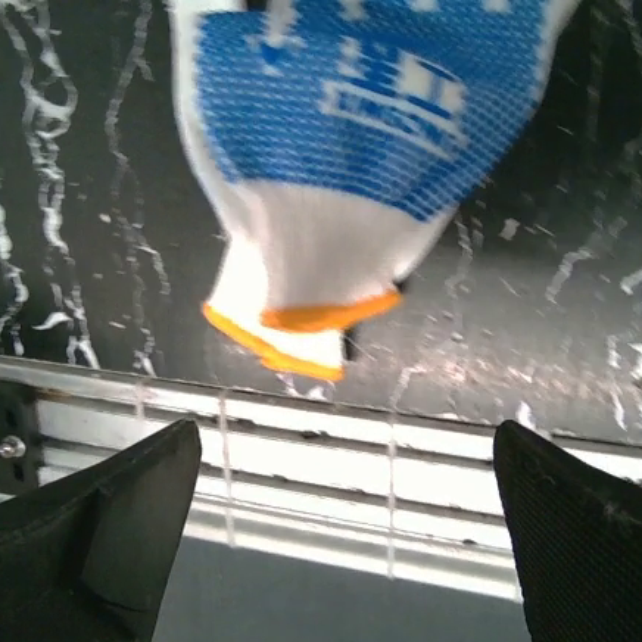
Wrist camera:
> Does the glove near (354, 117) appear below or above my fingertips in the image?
above
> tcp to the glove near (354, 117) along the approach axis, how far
approx. 0.111 meters
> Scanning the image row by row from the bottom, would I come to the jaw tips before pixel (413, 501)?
no
